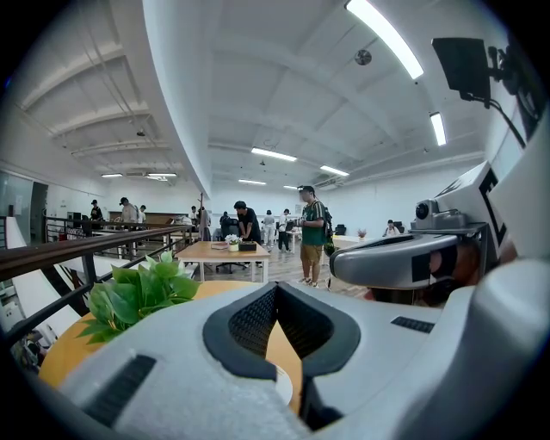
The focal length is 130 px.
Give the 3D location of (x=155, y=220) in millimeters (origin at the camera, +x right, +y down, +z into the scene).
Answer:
(-5371, 20, 4632)

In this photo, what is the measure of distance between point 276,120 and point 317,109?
3.362ft

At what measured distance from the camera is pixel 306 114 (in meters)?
2.602

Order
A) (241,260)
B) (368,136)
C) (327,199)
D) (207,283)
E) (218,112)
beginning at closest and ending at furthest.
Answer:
(207,283), (241,260), (218,112), (368,136), (327,199)

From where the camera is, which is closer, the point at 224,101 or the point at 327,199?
the point at 224,101

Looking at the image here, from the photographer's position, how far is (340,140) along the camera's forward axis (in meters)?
3.389

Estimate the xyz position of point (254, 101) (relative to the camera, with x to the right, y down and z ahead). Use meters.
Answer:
(-0.454, -2.596, 2.221)

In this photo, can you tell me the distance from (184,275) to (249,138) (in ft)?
13.685

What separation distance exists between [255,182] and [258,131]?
2.615 meters

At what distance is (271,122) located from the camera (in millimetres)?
2890

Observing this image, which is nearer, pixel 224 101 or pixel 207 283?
pixel 207 283

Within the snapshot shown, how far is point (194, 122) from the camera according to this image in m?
1.712

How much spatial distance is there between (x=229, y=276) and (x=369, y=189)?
5.545m

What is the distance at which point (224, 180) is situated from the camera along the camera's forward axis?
5939 mm

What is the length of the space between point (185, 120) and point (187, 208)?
15.736ft

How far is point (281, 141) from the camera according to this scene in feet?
12.018

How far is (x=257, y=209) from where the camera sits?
635.1cm

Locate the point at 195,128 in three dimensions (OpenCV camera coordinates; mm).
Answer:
(-1474, -1693, 1893)

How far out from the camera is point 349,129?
2.868 meters

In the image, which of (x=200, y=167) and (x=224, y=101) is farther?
(x=200, y=167)

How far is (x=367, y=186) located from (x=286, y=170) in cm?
346.8

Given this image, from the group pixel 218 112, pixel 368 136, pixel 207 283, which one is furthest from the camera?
pixel 368 136

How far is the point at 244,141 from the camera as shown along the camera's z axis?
3.633 m
